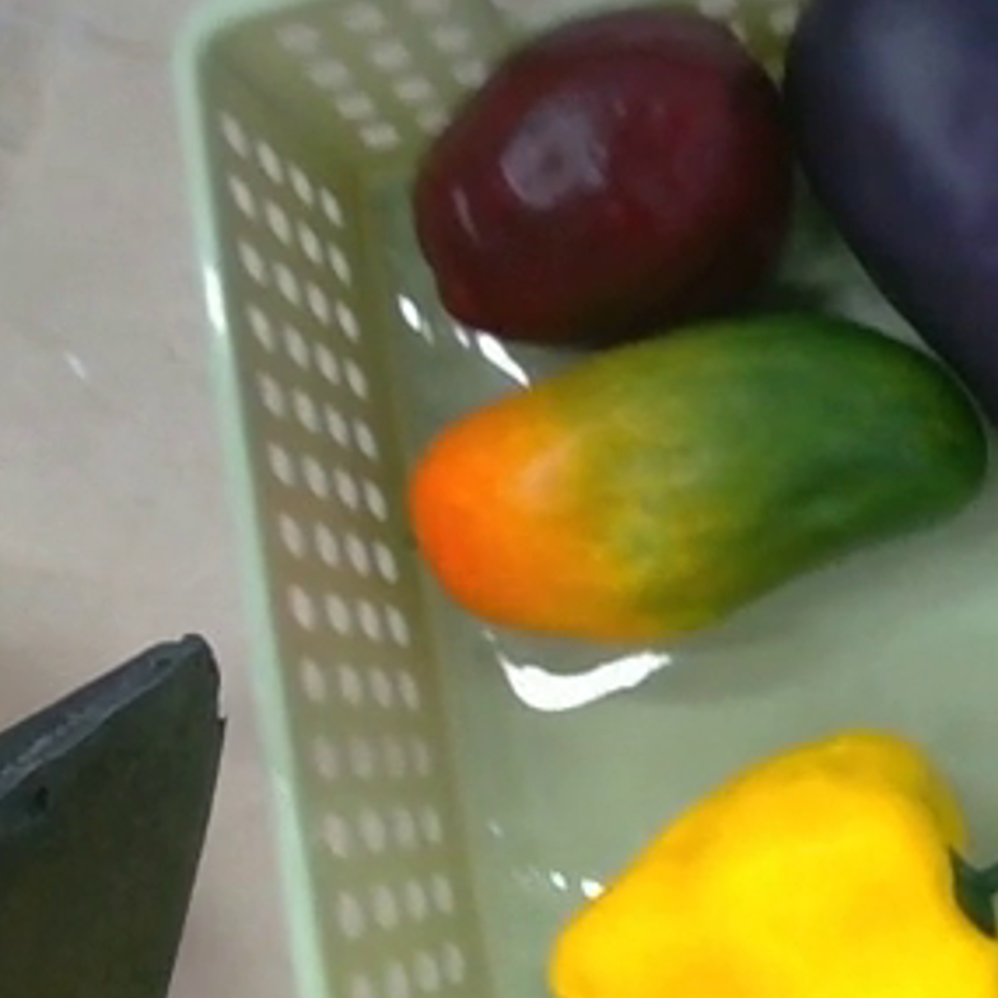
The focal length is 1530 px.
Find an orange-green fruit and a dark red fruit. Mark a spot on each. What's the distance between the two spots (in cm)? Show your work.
Orange-green fruit: at (698, 470), depth ≈ 30.4 cm
Dark red fruit: at (600, 169), depth ≈ 31.0 cm
Offset in the image plane ≈ 6.4 cm
Depth offset = 31.0 - 30.4 = 0.6 cm
Total distance = sqrt(offset in the image plane^2 + depth offset^2) = sqrt(6.4^2 + 0.6^2) = 6.4 cm
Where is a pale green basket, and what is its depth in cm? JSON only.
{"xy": [295, 442], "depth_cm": 31.6}
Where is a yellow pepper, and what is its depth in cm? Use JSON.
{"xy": [786, 940], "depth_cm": 26.8}
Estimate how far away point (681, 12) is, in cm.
32.6
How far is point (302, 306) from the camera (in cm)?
34.0
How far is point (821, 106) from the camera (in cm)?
30.9
